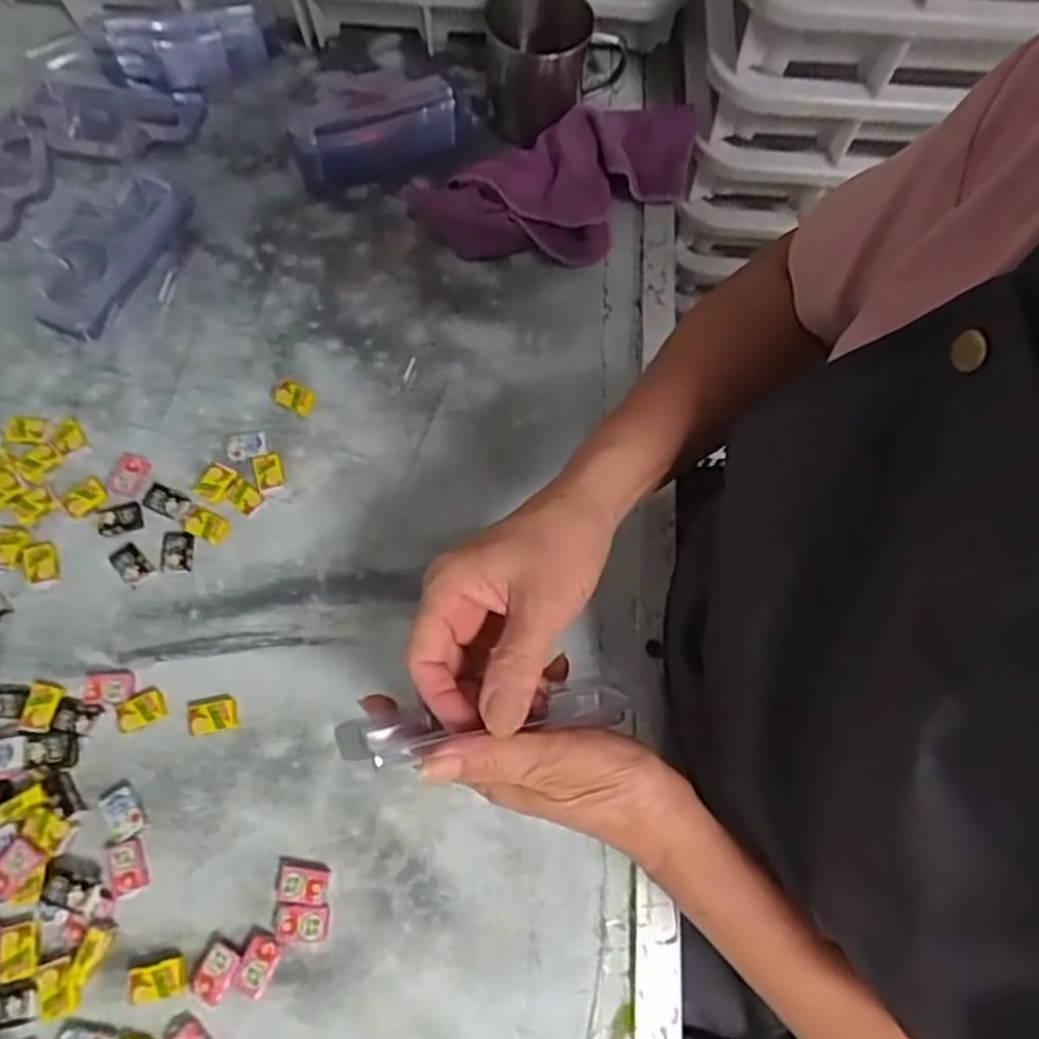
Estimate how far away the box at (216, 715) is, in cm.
41.5
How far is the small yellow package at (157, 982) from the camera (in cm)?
36.5
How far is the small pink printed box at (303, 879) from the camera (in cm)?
38.5
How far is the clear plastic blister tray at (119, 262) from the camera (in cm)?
51.9
